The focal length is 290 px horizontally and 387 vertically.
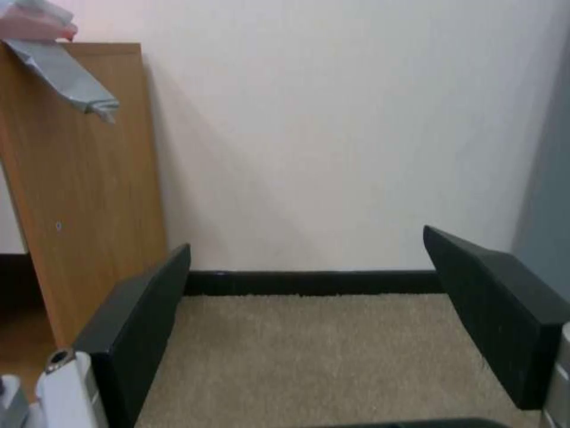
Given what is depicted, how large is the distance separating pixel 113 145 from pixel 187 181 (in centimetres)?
20.4

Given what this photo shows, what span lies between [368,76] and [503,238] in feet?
1.562

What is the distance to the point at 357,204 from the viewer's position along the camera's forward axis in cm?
68.5

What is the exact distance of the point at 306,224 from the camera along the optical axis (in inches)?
27.63

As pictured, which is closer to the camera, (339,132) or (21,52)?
(21,52)

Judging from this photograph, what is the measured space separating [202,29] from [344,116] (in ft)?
1.032

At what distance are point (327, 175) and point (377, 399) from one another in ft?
1.184

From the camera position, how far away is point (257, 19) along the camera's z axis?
1.829 feet

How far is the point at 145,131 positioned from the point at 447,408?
71.6cm

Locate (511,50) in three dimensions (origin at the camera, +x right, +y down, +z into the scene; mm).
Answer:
(459, -249, 579)

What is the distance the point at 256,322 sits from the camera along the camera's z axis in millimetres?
695

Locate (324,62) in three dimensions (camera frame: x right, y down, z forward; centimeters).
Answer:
(8.0, -23.1, 58.3)

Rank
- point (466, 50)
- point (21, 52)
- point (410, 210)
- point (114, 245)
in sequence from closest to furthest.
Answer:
point (21, 52), point (114, 245), point (466, 50), point (410, 210)

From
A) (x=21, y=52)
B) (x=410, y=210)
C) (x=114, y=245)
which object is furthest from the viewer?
(x=410, y=210)

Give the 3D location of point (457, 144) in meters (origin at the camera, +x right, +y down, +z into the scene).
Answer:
(0.386, -0.118, 0.641)

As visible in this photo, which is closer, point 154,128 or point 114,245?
point 114,245

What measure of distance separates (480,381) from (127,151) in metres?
0.767

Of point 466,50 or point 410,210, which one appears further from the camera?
point 410,210

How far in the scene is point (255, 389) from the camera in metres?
0.566

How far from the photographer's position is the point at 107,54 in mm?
452

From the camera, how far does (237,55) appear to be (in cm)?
57.7

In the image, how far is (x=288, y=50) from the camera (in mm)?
575

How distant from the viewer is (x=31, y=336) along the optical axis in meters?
0.525
